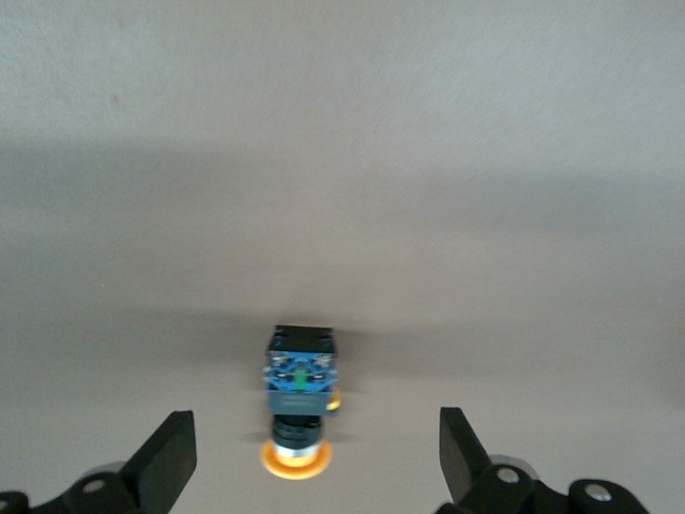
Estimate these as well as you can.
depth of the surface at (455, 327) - 0.24 meters.
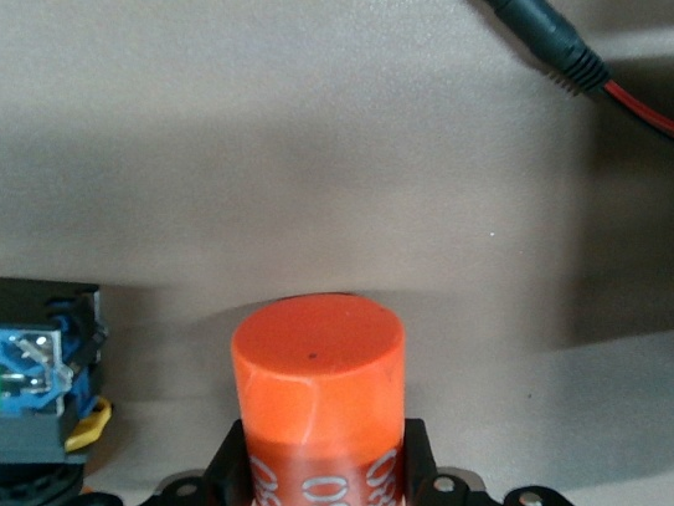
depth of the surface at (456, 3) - 0.13 meters.
